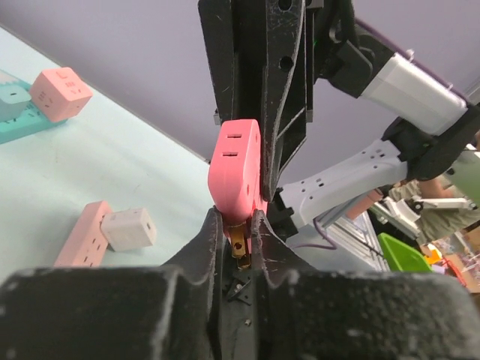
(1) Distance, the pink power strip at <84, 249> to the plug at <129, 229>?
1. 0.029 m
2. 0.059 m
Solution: 2
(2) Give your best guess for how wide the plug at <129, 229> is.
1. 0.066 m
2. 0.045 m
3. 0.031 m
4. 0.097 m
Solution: 1
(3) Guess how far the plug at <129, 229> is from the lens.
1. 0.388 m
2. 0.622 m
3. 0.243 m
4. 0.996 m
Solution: 1
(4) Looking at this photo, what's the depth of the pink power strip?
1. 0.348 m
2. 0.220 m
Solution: 1
